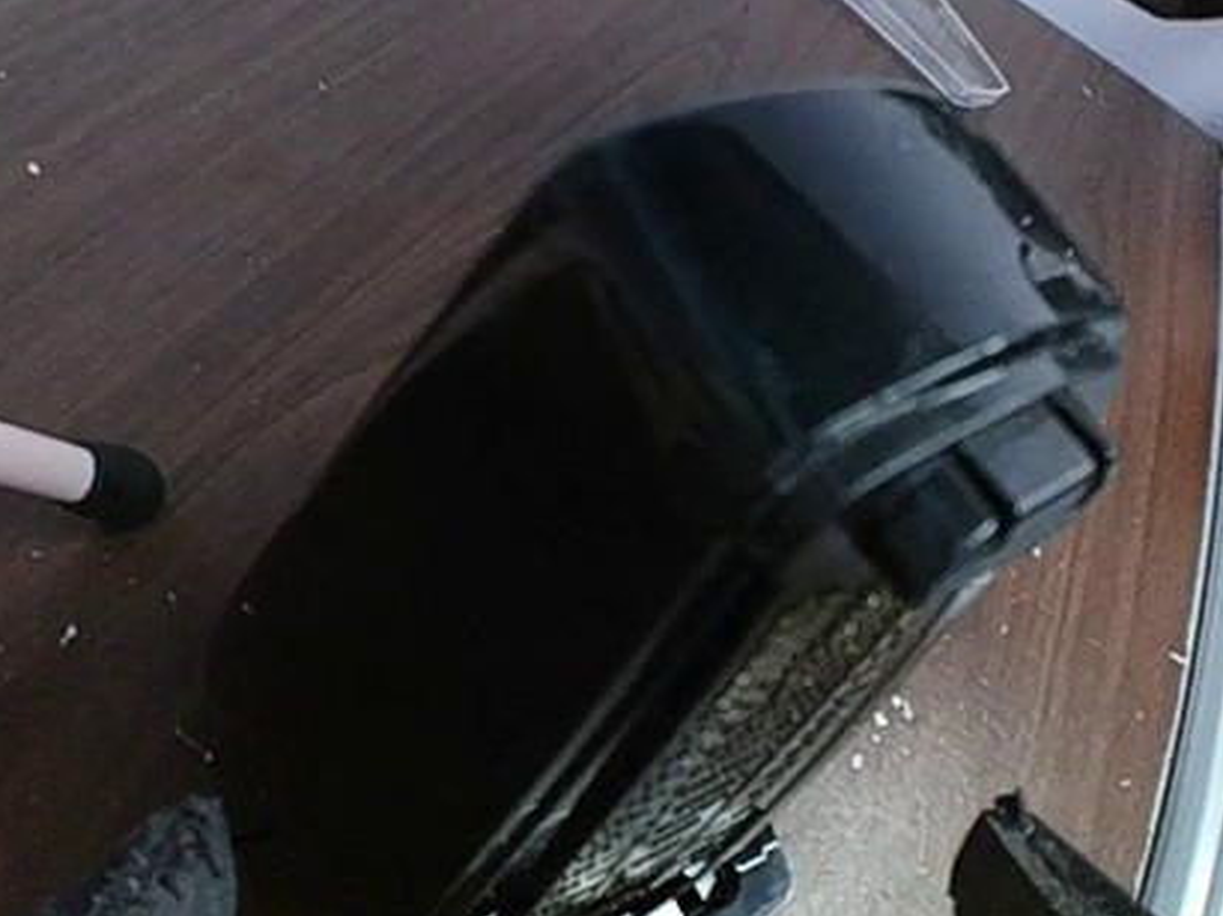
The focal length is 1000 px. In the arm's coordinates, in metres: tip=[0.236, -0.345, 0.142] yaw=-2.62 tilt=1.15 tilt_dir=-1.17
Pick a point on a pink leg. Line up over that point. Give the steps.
Pink leg: pixel (111, 478)
Going straight down, the gripper lands at: (595, 870)
Error right in the picture ≈ -0.089 m
Error up in the picture ≈ 0.095 m
Picture right, in the arm's axes = (cos(yaw), sin(yaw)) = (cos(-2.62), sin(-2.62)) = (-0.867, -0.498)
Picture up, in the arm's axes = (-sin(yaw), cos(yaw)) = (0.498, -0.867)
Move = error right * picture right + error up * picture up = -0.089 * (-0.867, -0.498) + 0.095 * (0.498, -0.867) = (0.124, -0.038) m
Goal = tip + move = (0.236, -0.345) + (0.124, -0.038) = (0.360, -0.383) m
Length of the move = sqrt(0.124^2 + (-0.038)^2) = 0.130 m
Lined up before moving (within 0.02 m)? 0.130 >= 0.02, so no
